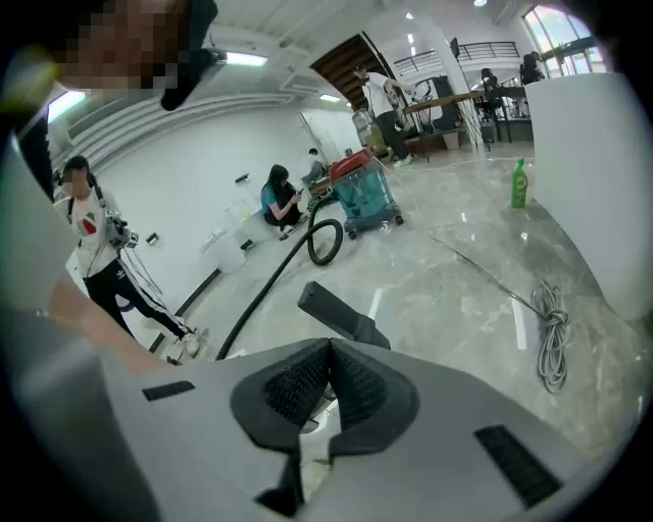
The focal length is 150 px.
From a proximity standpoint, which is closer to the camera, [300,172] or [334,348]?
[334,348]

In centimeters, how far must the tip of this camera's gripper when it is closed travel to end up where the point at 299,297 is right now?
63.0

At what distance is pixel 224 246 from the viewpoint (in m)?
1.56

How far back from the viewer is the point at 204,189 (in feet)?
6.16

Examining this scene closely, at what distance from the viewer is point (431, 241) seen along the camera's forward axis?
0.58 m

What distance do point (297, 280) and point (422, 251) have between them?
2.059 feet

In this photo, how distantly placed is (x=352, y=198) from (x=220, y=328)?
3.724 feet

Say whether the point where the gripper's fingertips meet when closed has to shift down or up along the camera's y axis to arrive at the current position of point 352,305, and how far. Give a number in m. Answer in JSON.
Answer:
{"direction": "down", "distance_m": 0.107}

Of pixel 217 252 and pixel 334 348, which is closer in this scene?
pixel 334 348

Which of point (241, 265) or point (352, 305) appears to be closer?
point (352, 305)

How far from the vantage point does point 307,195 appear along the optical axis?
9.969 feet

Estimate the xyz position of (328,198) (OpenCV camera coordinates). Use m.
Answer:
(-0.018, -0.383, 0.914)

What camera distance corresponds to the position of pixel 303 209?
2.14 m

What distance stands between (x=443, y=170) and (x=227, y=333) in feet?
6.98

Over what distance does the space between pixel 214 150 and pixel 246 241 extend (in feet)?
5.56

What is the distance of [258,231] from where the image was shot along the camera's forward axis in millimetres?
2056

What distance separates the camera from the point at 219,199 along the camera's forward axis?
2073 millimetres

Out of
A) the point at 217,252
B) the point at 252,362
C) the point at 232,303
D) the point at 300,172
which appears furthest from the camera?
the point at 300,172

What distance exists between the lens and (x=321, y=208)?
191.1cm

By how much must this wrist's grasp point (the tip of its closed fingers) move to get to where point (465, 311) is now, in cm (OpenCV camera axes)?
(36.4, 8.3, 21.5)

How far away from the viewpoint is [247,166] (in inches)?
93.71

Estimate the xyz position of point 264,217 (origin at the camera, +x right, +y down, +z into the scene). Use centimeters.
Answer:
(-83.2, -53.6, 181.8)

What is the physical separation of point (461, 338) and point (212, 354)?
109.4 cm

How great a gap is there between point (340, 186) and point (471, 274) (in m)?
0.71

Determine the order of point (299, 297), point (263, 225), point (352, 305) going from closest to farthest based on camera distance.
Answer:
point (352, 305), point (299, 297), point (263, 225)

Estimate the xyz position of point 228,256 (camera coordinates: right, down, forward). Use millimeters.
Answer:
(-1205, -45, 1614)

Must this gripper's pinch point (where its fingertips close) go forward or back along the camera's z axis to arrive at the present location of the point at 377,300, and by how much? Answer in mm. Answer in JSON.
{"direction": "forward", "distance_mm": 393}
